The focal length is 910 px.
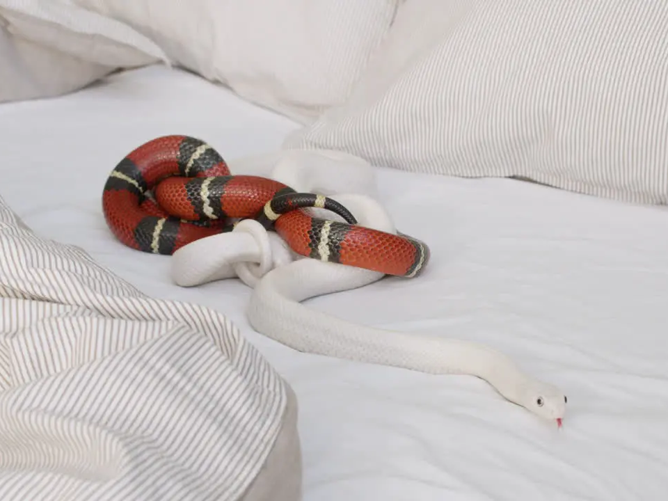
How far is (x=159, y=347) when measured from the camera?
65 centimetres

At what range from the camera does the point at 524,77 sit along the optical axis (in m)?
1.46

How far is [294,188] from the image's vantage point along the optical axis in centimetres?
136

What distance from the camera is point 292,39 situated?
1888 millimetres

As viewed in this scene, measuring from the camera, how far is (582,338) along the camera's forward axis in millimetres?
1040

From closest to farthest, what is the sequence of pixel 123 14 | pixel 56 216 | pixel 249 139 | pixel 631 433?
pixel 631 433
pixel 56 216
pixel 249 139
pixel 123 14

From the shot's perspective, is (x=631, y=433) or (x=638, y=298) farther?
(x=638, y=298)

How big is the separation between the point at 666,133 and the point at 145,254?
31.4 inches

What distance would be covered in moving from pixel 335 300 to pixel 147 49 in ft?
3.55

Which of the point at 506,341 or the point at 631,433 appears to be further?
the point at 506,341

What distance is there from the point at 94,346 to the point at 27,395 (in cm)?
6

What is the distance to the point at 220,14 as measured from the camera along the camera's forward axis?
201 cm

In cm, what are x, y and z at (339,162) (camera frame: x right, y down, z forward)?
(1, -14, 145)

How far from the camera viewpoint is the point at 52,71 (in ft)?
6.70

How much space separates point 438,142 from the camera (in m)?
1.54

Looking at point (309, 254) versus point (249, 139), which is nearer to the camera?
point (309, 254)

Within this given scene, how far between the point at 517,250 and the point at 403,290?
0.21 m

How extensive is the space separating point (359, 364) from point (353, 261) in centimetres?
23

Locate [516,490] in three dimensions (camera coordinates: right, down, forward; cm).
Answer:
(15, 20, 77)

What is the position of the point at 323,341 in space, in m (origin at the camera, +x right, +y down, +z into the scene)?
(-0.01, 0.10, 1.01)

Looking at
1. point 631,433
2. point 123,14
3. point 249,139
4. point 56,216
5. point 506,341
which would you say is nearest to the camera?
point 631,433

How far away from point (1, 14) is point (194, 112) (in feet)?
1.50

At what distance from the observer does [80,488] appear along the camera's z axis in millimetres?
541
